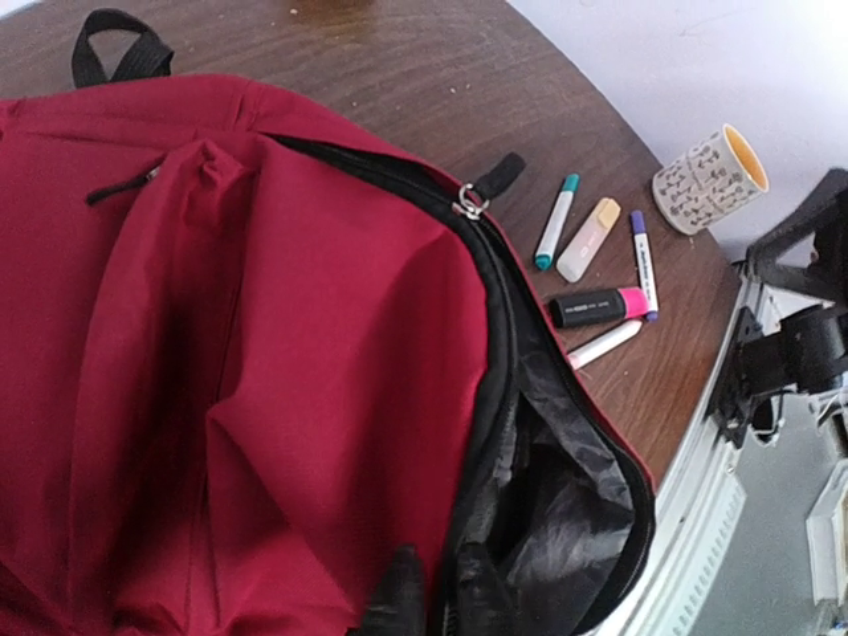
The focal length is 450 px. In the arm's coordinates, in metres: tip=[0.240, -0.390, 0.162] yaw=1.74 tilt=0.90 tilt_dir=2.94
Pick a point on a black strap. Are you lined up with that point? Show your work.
Black strap: at (149, 58)
Where the gripper would land if it went straight down: (323, 527)
Error right in the picture ~ -0.160 m
Error up in the picture ~ 0.249 m
Picture right, in the arm's axes = (cos(yaw), sin(yaw)) = (cos(1.74), sin(1.74)) = (-0.168, 0.986)
Picture up, in the arm's axes = (-sin(yaw), cos(yaw)) = (-0.986, -0.168)
Move = error right * picture right + error up * picture up = -0.160 * (-0.168, 0.986) + 0.249 * (-0.986, -0.168) = (-0.219, -0.200) m
New position = tip + move = (0.240, -0.390) + (-0.219, -0.200) = (0.021, -0.590) m
Distance to move = sqrt((-0.219)**2 + (-0.200)**2) = 0.297 m
Lined up (within 0.02 m)? 0.297 >= 0.02, so no
